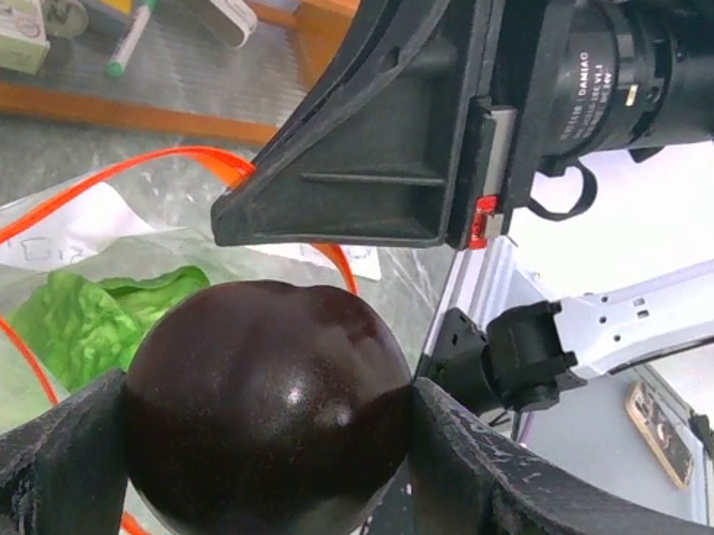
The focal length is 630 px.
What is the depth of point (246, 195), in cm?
20.9
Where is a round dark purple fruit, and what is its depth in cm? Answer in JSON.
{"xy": [267, 392], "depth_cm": 11.5}
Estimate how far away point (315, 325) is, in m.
0.124
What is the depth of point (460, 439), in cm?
10.2
